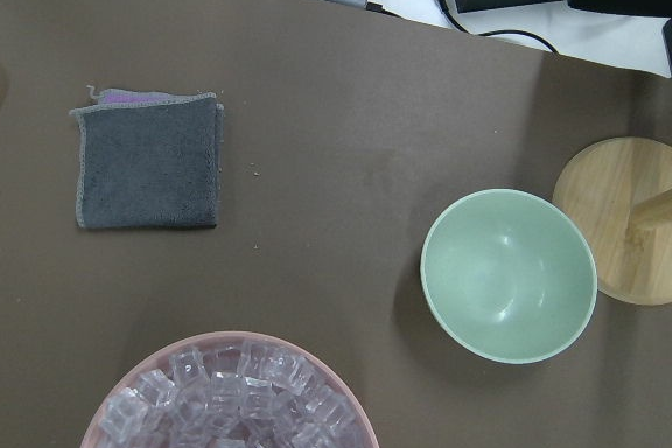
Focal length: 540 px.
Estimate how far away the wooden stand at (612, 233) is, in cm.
48.8
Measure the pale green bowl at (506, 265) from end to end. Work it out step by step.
True size: about 13.5 cm
Opposite edges: (444, 211), (573, 340)
Size in pixels = sqrt((573 - 444)^2 + (340 - 211)^2) = 182 px
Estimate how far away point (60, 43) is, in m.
0.523
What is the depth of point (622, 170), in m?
0.481
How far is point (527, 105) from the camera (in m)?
0.508
